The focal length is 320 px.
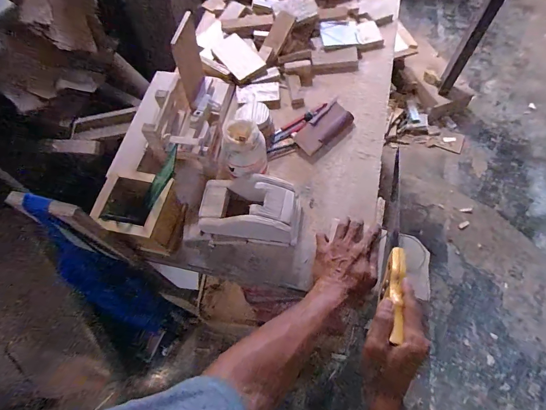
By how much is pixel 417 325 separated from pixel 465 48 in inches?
62.17

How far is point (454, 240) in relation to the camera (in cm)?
153.6

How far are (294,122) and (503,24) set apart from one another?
212.9 centimetres

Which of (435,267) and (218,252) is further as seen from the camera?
(435,267)

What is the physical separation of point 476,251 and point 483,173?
445 millimetres

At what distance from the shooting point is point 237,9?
85.9 cm

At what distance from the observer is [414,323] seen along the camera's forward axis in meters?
0.402

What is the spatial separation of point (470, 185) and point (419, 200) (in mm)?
269

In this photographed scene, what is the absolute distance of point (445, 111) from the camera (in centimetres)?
178.6

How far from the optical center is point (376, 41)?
0.788 meters

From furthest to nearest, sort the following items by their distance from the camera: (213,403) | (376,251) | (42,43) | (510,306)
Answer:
(510,306) → (42,43) → (376,251) → (213,403)

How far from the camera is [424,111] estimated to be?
5.809 feet

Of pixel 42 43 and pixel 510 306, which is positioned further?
pixel 510 306

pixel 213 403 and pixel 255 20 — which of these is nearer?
pixel 213 403

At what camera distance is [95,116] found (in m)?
0.959

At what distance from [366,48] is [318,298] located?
2.048 ft

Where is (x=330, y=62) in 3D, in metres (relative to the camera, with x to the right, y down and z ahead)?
(0.136, -0.335, 0.765)

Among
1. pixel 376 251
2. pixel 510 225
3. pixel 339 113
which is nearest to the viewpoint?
pixel 376 251

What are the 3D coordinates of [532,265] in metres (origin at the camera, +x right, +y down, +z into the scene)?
(1.164, 0.273, 1.457)

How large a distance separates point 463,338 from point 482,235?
48.7 cm

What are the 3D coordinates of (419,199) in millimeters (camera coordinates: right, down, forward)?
(758, -27, 1676)

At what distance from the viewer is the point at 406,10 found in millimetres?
2377

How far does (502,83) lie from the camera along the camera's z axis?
1.883 meters
